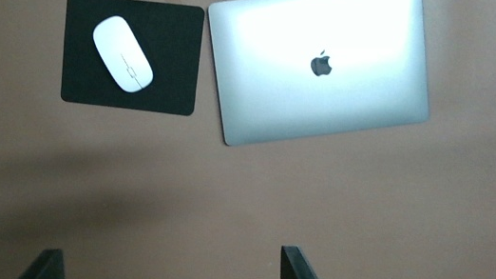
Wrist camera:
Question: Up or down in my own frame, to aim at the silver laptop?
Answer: up

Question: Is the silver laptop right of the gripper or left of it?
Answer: right

